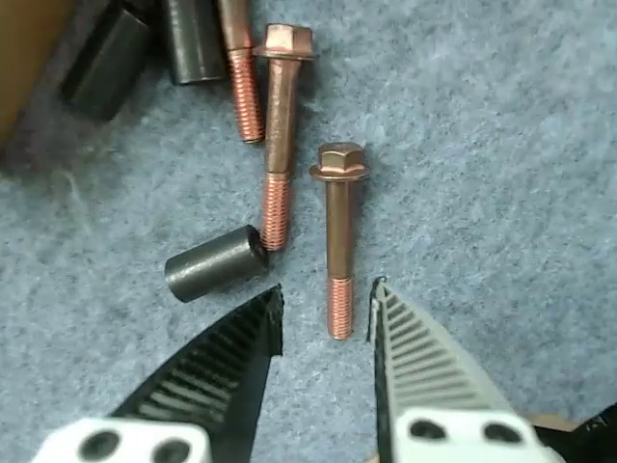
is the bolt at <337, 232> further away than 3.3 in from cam yes
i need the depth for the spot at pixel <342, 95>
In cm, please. 14.6 cm
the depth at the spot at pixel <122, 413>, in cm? 8.1 cm
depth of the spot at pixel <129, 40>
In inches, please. 5.2 in
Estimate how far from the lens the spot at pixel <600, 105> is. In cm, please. 14.1 cm
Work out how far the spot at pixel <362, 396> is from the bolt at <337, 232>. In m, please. 0.078 m
